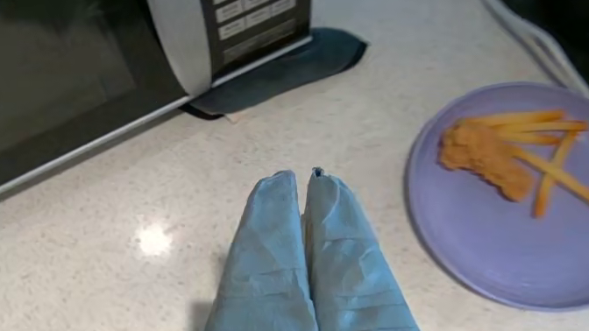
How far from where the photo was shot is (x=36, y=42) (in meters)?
0.35

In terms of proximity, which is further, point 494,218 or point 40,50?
point 494,218

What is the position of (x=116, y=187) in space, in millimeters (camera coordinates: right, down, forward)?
(-158, 20, 489)

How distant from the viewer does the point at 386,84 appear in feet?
1.75

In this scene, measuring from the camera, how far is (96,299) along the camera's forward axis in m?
0.45

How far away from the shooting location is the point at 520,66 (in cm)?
54.5

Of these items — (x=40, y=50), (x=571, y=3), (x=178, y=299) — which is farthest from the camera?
(x=571, y=3)

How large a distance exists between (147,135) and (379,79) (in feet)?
0.71

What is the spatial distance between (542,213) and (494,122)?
3.45 inches

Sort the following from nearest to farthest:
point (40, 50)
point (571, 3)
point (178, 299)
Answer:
point (40, 50), point (178, 299), point (571, 3)

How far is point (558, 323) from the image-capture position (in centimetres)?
45.1

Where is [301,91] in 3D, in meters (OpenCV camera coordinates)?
(0.005, -0.067, 0.532)

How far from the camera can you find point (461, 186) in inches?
19.46

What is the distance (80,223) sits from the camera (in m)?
0.47

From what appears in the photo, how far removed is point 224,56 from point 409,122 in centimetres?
17.5

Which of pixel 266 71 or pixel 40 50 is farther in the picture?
pixel 266 71

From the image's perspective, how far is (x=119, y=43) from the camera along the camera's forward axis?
38.9cm

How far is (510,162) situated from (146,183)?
0.31 metres

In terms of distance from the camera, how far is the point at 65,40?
1.189ft

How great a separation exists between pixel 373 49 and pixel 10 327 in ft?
1.33

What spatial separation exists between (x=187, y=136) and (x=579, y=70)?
1.179ft

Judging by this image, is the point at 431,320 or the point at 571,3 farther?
the point at 571,3

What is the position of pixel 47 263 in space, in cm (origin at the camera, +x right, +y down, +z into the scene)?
(-21.0, 8.3, 45.9)
